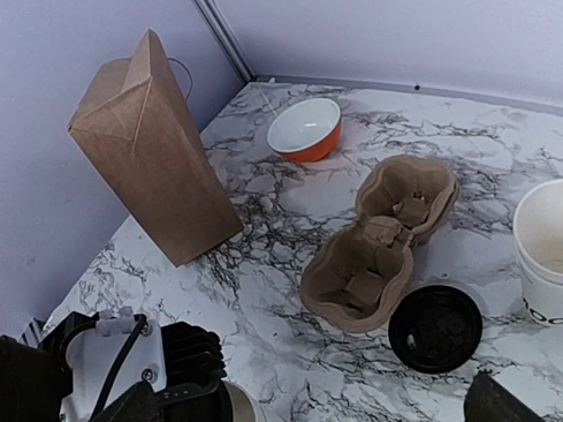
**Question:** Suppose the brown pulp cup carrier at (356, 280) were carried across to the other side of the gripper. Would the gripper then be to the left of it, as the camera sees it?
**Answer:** No

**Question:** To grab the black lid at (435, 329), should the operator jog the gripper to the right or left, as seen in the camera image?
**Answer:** Right

